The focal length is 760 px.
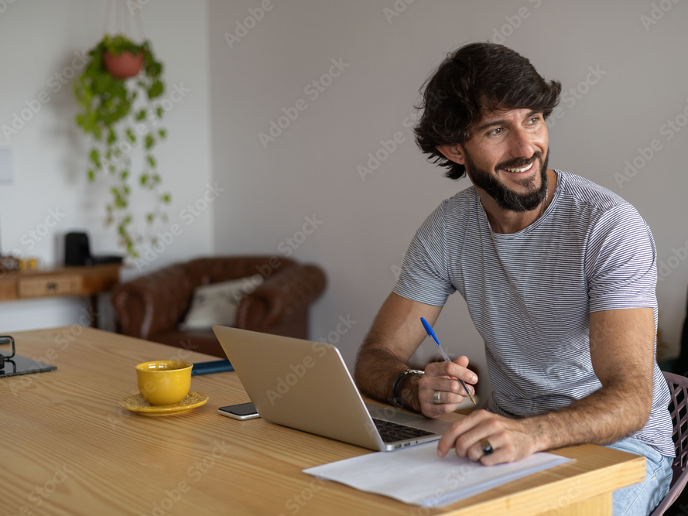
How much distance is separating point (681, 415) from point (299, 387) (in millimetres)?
918

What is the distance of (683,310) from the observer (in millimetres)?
2844

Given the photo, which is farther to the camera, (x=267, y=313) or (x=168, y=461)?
(x=267, y=313)

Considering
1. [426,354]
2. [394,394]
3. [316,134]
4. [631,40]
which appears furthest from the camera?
[316,134]

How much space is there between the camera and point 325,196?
4.42 metres

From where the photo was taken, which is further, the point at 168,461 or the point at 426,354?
the point at 426,354

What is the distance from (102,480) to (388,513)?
0.39 metres

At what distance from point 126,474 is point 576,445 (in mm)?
632

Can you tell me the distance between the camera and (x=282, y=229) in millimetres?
4768

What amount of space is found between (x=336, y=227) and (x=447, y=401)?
3164mm

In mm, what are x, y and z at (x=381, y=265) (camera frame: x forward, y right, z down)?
(4100, 205, 42)

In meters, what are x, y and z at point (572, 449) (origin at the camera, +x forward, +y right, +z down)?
(1.08, 0.32, 0.27)

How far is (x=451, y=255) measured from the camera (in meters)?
1.74

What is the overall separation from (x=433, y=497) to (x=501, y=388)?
84 centimetres

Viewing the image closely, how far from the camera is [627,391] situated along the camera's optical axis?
4.08 feet

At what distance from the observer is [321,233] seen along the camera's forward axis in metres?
4.49

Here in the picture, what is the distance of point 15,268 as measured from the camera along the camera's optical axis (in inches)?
165

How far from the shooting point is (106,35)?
4.47 metres

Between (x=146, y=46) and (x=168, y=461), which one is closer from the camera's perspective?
(x=168, y=461)

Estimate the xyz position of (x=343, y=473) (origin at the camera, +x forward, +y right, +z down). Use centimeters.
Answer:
(97, 0, 28)

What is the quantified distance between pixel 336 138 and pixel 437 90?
8.59 ft

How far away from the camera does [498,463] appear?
0.99 metres

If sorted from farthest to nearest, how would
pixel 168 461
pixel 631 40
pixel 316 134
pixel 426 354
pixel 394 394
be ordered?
pixel 316 134, pixel 426 354, pixel 631 40, pixel 394 394, pixel 168 461
